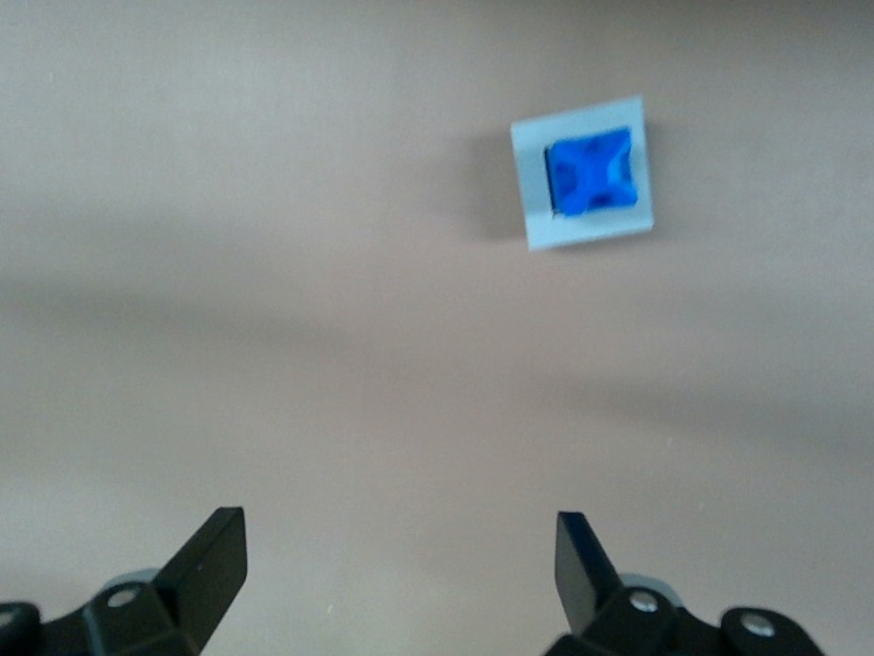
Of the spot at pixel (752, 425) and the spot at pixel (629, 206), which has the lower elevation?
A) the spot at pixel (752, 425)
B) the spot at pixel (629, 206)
A)
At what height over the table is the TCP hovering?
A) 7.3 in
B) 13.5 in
B)
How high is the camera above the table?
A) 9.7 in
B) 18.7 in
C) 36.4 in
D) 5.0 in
B)
